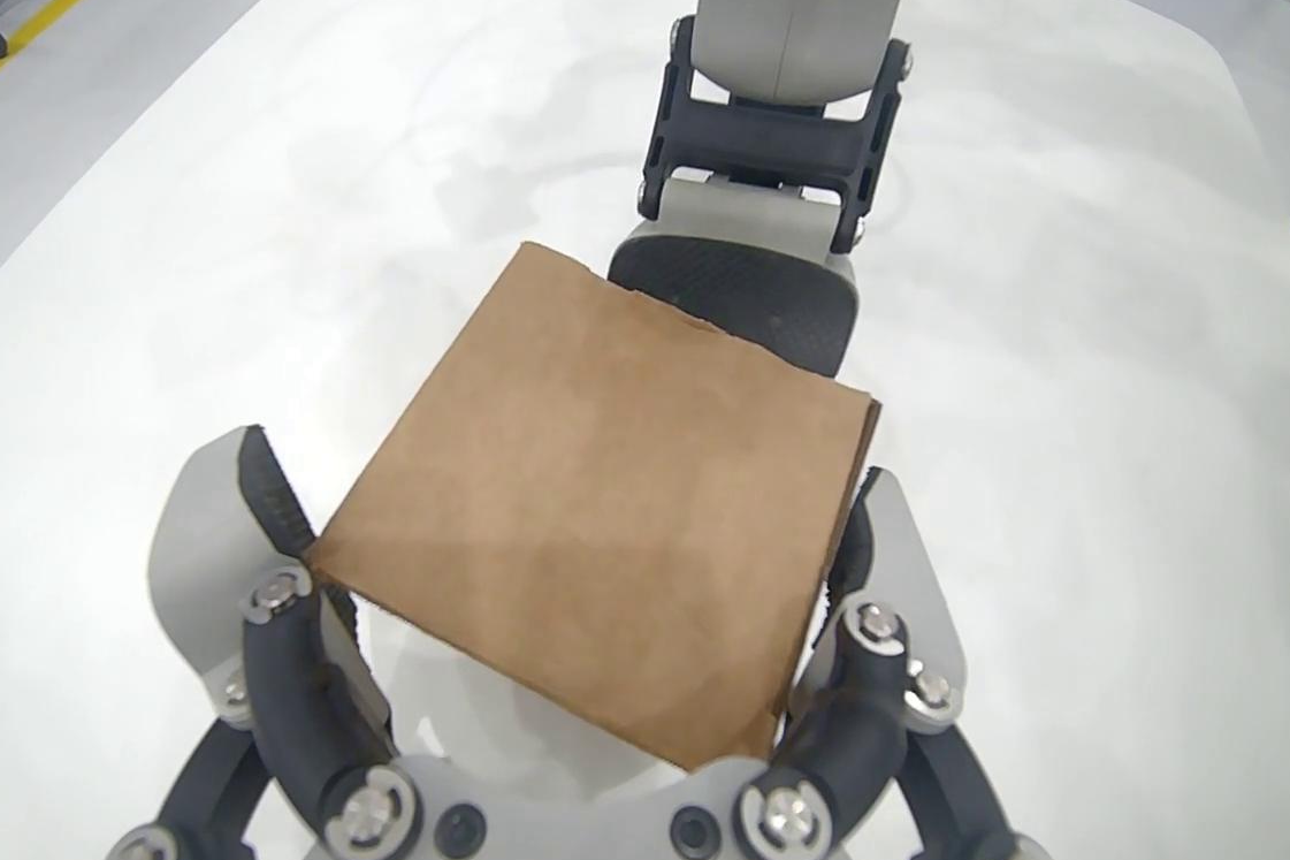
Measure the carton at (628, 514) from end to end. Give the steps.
Real span ≈ 8.0 cm
Edge pixels: (404, 412), (816, 600)
Span in the image = √((816 − 404)² + (600 − 412)²) = 453 px
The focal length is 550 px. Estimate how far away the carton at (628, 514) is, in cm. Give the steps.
Depth = focal length × real span / span in the image = 550 × 8.0 / 453 = 9.7 cm
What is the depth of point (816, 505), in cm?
10.1
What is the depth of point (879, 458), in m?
0.197
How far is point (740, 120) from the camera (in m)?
0.117
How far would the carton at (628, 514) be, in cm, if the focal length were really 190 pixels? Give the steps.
Depth = focal length × real span / span in the image = 190 × 8.0 / 453 = 3.4 cm
